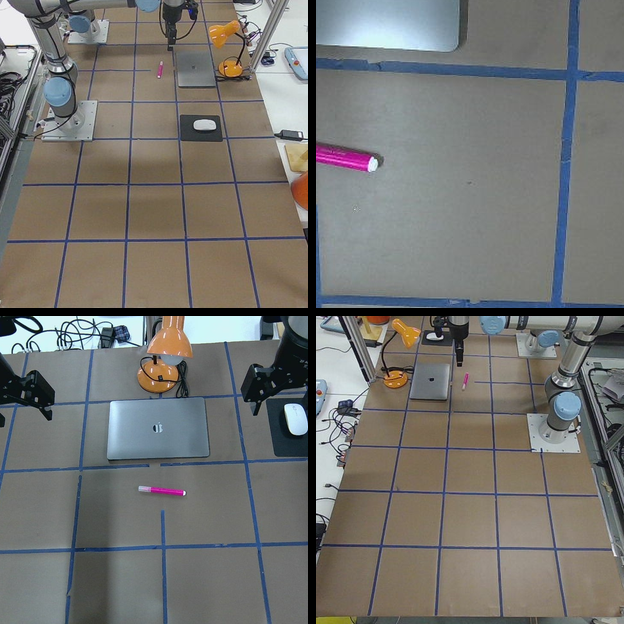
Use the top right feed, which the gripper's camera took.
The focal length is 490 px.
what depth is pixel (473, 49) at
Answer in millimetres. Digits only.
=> 457
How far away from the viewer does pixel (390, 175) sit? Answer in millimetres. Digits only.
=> 495
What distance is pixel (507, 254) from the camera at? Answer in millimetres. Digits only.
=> 499
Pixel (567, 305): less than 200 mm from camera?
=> No
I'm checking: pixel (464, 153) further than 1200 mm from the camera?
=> No
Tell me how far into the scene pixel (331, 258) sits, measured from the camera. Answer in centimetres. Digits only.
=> 52.1
